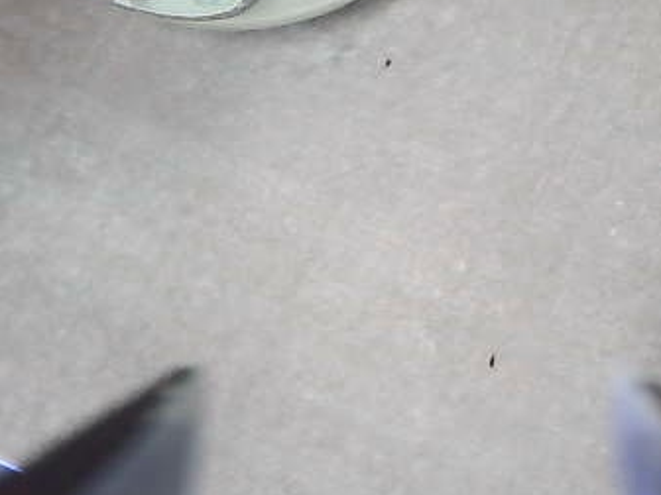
What is the distance between the camera and pixel (532, 38) (metres)? Roughly is fine.
0.46 meters.
does pixel (52, 101) exceed 0.2 meters in distance from the camera
(Y/N)
Y.
What is the distance between the camera and pixel (380, 250) (metres)? Roughly is fine.
0.44 meters.
Straight-line distance, pixel (398, 313) to pixel (280, 277) (metres)? Roughly is fine.
0.06 meters.
Please estimate how far pixel (362, 385) lies from pixel (380, 250). Answer in metres. Roughly is fine.
0.07 meters.
How far does the camera sit from pixel (30, 205) (metres)? Roughly is fine.
0.47 meters.
Pixel (398, 313) — depth (metres)? Roughly is fine.
0.43 meters.
